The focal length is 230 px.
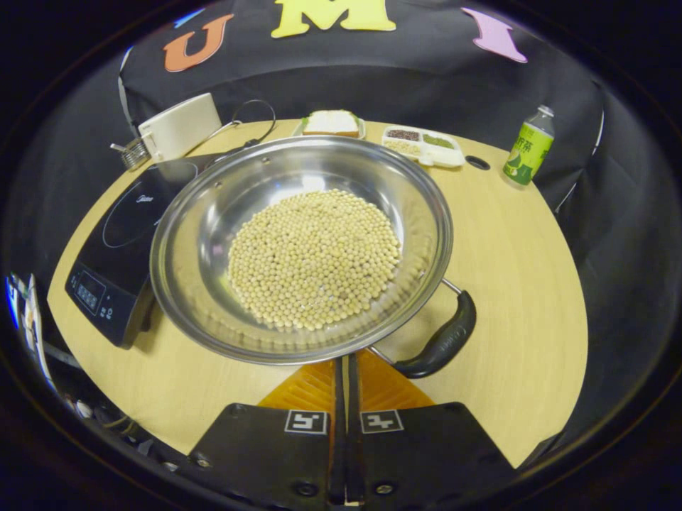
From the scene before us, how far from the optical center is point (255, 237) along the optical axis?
0.223 metres

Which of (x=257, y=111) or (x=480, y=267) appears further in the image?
(x=257, y=111)

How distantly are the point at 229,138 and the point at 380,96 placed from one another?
17.36 inches

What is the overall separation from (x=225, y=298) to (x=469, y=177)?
417 millimetres

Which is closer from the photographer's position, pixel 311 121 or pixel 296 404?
pixel 296 404

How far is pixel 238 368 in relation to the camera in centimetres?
17.3

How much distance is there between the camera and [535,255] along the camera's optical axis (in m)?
0.231

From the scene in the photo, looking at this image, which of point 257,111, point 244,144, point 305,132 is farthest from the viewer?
point 257,111

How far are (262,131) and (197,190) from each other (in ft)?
1.279

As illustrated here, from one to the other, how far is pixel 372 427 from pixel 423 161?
15.76 inches

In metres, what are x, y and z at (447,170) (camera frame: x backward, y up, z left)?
(-0.349, 0.171, -0.188)

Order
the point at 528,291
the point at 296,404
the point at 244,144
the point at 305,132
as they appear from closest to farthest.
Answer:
the point at 296,404
the point at 528,291
the point at 305,132
the point at 244,144

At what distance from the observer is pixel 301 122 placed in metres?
0.453

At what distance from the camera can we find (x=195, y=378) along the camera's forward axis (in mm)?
162

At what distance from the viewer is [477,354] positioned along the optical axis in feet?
0.552

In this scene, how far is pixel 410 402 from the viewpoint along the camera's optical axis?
8.2 centimetres

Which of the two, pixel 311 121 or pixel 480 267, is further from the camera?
pixel 311 121

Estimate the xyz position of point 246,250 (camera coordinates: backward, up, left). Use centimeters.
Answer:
(-21.6, 0.6, 9.5)

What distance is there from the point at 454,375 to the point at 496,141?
74.9cm

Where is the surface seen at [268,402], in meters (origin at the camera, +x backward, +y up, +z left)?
(-0.081, -0.076, 0.034)

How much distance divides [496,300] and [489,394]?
0.371ft

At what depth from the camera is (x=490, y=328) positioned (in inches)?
7.17

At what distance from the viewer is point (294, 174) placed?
24.1 centimetres
